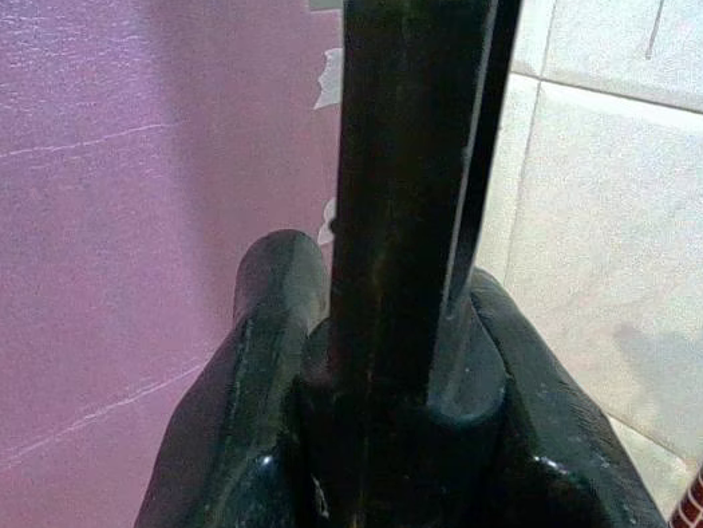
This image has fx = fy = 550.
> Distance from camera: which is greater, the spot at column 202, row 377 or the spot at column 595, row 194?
the spot at column 595, row 194
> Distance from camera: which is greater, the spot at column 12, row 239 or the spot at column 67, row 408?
the spot at column 67, row 408
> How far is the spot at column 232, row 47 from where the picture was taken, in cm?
around 32.4 centimeters
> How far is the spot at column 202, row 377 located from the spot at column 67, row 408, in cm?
around 33.0 centimeters
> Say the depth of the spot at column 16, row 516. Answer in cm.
around 34.8 centimeters
